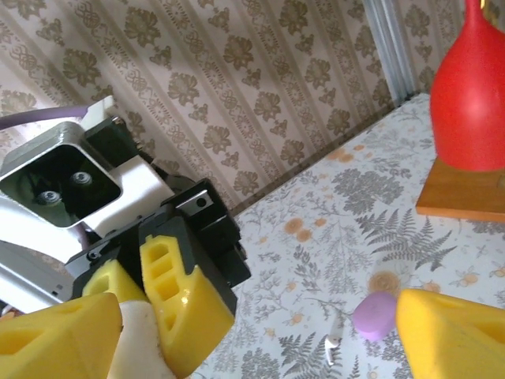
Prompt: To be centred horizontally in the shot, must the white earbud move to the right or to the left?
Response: left

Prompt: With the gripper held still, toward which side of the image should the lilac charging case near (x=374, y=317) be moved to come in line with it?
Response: left

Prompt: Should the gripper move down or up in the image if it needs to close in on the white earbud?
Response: down

